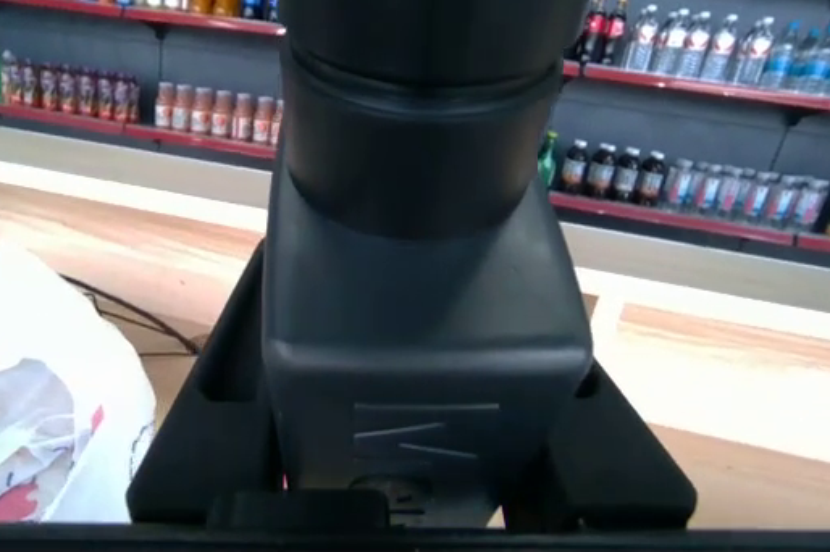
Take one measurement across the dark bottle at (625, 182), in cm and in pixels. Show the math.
Physical size ≈ 16.8 cm
Endpoints: (622, 201), (631, 147)
Apparent size = √((631 − 622)² + (201 − 147)²) = 55 px
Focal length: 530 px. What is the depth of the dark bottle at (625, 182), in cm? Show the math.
Distance from the camera = focal length × physical size / apparent size = 530 × 16.8 / 55 = 161.9 cm
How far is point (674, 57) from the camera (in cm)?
154.4
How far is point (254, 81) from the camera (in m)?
1.906
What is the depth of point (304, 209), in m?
0.072
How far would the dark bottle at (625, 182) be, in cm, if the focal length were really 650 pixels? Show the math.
Distance from the camera = focal length × physical size / apparent size = 650 × 16.8 / 55 = 198.5 cm
